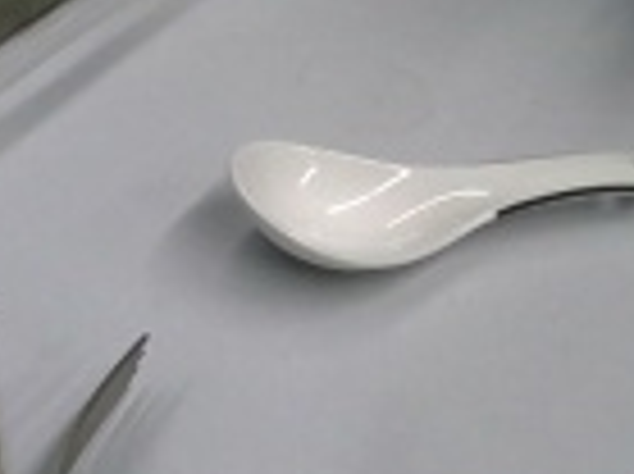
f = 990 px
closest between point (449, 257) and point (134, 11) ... point (449, 257)
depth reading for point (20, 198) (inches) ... 9
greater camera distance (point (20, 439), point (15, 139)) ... point (15, 139)
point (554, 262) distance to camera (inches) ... 10
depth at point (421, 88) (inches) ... 12
